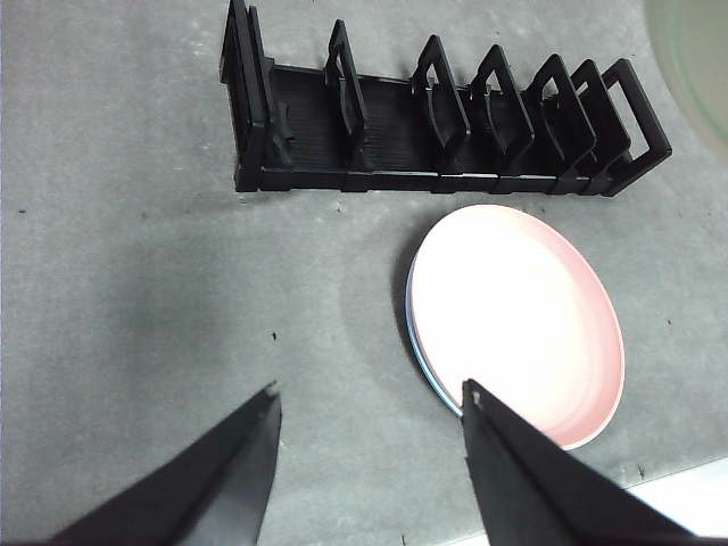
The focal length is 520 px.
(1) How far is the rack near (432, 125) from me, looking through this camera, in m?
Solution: 0.458
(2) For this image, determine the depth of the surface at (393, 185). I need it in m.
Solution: 0.446
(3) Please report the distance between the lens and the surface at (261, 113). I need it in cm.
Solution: 33.8
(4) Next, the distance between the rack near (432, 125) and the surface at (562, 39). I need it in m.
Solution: 0.302
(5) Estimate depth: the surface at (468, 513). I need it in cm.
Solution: 35.9
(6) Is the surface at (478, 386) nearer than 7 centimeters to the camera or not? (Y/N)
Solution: N.
